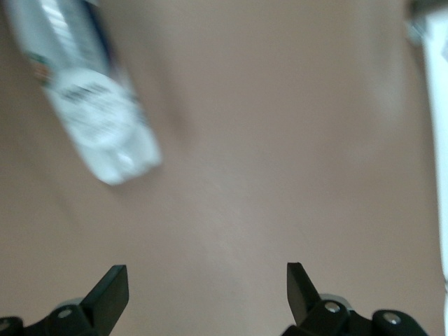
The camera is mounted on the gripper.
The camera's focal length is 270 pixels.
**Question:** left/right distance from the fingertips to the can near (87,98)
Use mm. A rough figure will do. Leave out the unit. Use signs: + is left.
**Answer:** 120

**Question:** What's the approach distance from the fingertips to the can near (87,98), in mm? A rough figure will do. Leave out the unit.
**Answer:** 109

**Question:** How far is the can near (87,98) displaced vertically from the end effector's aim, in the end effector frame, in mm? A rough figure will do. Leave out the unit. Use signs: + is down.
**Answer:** -116

